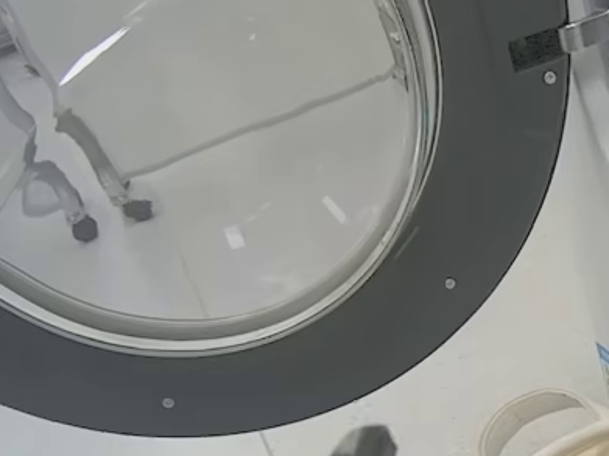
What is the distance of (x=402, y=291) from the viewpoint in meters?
0.53

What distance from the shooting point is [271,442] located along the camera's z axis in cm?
102.4

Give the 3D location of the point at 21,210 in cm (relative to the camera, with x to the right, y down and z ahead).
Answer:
(-15.2, -0.7, 49.6)

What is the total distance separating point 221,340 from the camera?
0.53 m

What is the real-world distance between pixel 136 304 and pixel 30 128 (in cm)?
11.4

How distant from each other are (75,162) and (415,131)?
19.1cm

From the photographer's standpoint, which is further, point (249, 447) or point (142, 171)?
point (249, 447)

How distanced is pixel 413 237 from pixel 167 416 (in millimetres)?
211

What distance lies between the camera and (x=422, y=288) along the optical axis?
0.54 meters

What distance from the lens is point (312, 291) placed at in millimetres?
526

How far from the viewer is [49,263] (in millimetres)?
507

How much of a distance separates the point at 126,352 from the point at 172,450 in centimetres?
62.1

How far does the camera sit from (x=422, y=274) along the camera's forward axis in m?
0.53

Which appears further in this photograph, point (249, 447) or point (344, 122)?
point (249, 447)

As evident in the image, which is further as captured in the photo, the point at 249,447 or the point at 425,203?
the point at 249,447

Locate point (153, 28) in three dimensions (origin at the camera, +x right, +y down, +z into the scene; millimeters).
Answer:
(-75, -104, 465)

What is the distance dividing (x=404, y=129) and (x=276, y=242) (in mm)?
107

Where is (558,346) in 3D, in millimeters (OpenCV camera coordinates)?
(309, 145, 919)

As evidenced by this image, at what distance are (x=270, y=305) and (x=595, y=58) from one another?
0.27 m

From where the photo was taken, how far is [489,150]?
502mm

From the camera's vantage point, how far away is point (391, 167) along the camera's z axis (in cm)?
49.8
